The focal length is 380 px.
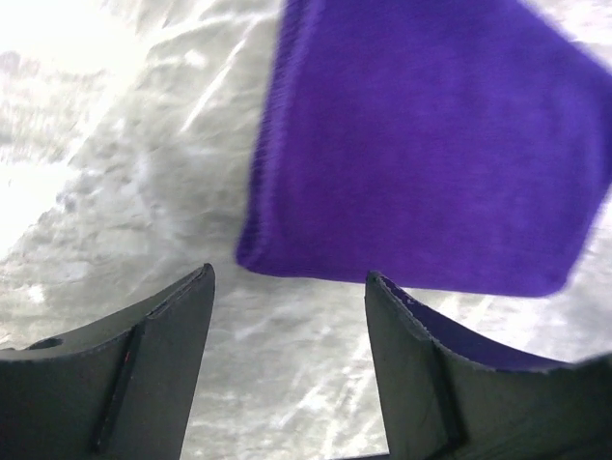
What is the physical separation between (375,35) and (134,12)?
103mm

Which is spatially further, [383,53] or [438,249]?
[438,249]

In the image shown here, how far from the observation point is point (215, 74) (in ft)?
0.539

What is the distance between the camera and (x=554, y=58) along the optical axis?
0.234 metres

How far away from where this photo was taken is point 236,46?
0.542 ft

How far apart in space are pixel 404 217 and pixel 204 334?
0.132 m

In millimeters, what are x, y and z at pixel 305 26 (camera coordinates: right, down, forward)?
(0, -86, 160)

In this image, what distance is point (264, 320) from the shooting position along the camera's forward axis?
0.210 meters

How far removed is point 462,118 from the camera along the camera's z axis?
218 millimetres

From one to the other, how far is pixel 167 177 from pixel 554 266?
306mm

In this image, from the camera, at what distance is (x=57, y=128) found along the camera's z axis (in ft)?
0.470

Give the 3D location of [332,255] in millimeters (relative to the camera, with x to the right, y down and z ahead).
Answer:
(14, 14, 202)

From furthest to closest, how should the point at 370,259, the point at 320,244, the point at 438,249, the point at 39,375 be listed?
the point at 438,249
the point at 370,259
the point at 320,244
the point at 39,375

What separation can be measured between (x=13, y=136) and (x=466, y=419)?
0.552ft

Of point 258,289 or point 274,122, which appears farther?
point 258,289

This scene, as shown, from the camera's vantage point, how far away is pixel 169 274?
0.179m

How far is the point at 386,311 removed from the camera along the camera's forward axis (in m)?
0.112

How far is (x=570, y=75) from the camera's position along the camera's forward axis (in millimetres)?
246

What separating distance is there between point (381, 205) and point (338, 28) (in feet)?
0.294

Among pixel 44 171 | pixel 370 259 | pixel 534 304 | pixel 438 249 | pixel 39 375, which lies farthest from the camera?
pixel 534 304

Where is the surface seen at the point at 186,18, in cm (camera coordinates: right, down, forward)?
(-4.9, -8.6, 15.3)

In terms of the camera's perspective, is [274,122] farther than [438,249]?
No

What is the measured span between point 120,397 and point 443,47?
0.208m
